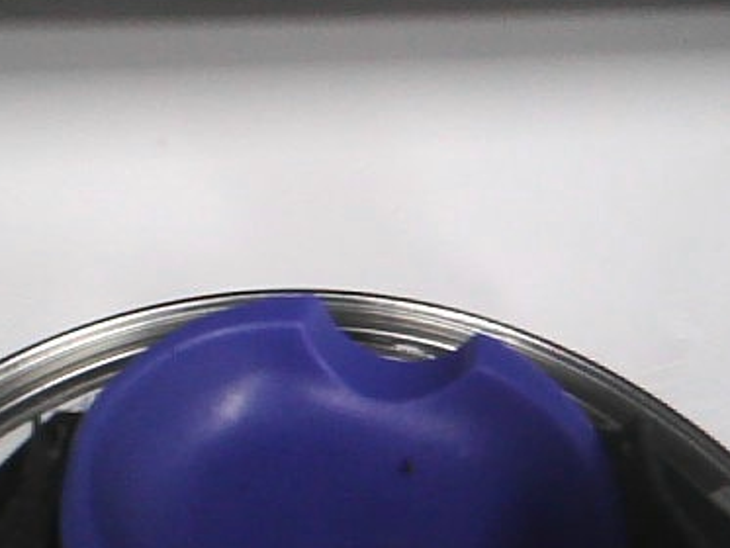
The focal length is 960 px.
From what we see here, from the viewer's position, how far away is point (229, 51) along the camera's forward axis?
36.9cm

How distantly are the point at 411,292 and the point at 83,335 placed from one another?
0.266 m

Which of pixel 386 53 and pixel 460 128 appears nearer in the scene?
pixel 386 53

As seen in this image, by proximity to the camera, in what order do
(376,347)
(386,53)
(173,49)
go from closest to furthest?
1. (376,347)
2. (173,49)
3. (386,53)

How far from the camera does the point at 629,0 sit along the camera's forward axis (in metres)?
0.412

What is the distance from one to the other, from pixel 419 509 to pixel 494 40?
12.49 inches

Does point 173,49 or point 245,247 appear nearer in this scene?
point 173,49

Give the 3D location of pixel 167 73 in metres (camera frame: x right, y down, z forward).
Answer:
(-0.076, -0.077, 0.365)

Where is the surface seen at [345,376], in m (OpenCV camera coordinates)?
(-0.003, 0.013, 0.125)

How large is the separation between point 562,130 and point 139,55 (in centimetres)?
19.0

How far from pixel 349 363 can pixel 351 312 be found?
70 mm

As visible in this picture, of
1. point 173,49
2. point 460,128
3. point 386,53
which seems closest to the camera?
point 173,49

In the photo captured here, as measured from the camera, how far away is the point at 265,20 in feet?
1.205

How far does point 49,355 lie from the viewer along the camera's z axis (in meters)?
0.190

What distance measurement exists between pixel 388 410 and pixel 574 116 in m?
0.334

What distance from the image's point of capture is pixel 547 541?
109 mm

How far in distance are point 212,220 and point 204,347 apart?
284mm

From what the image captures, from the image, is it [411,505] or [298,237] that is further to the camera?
[298,237]

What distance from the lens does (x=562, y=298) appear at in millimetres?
479

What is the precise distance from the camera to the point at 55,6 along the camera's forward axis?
1.121ft

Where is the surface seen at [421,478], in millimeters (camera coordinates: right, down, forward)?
(7, 24, 116)

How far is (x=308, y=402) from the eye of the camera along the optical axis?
0.122 m

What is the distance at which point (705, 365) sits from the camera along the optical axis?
53.1 centimetres
